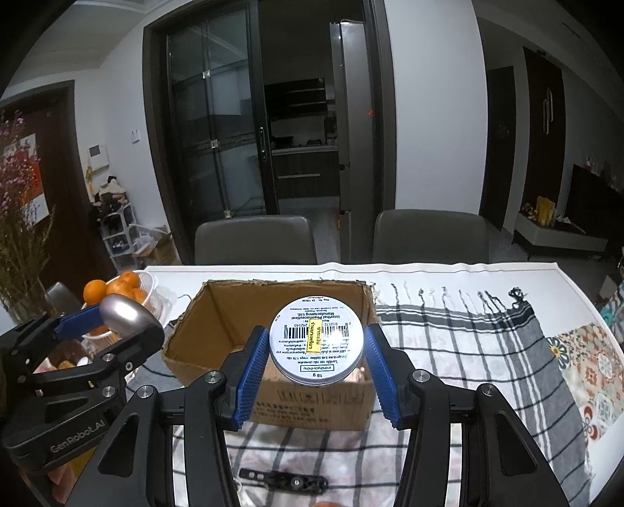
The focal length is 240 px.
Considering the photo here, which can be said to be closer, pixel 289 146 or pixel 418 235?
pixel 418 235

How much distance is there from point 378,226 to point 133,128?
1.751 m

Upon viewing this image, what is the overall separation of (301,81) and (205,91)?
6.693 ft

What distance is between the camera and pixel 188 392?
65 mm

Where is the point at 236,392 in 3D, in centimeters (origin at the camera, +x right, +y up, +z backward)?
(-2.7, -4.2, -7.1)

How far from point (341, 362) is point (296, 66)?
3.569m

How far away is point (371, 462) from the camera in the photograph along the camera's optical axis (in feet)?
0.741

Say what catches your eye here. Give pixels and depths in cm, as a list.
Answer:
- checked cloth (468, 351): 34.8 cm
- round white tin (317, 341): 11.5 cm

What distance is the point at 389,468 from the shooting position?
214mm

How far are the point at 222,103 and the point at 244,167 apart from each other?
46.3cm

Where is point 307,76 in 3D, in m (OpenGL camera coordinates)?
(-0.111, 2.566, -2.451)

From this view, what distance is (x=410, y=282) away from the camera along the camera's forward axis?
1.744 feet

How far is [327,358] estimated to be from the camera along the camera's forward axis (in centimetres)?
11.0

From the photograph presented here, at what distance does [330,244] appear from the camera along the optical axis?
2.254 m

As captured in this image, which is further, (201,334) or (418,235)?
(418,235)

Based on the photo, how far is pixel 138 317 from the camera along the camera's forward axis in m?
0.120

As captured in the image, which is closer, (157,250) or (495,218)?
(157,250)

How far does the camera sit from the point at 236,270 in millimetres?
632
